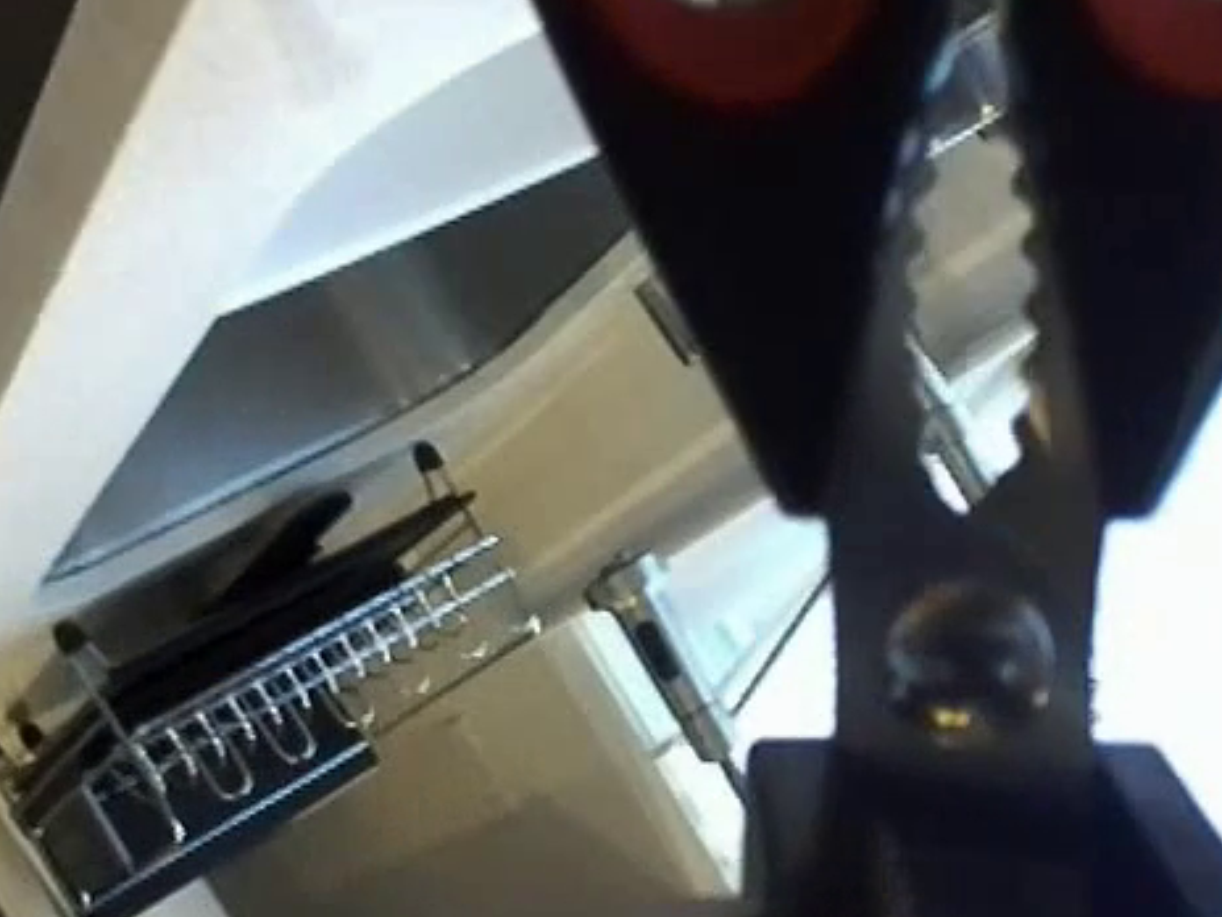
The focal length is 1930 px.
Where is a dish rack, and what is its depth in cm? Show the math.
Location: (148, 791)
Edge pixels: (16, 823), (485, 530)
Size in the image = sqrt((485 - 16)^2 + (823 - 530)^2) = 553 px
Real size ≈ 44.3 cm
Distance = focal length * real size / size in the image = 1930 * 44.3 / 553 = 154.6 cm
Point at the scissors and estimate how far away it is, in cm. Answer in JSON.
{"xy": [1189, 93], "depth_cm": 13.2}
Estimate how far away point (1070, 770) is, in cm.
15.2
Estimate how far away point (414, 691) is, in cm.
159.6
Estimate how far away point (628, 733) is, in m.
1.75
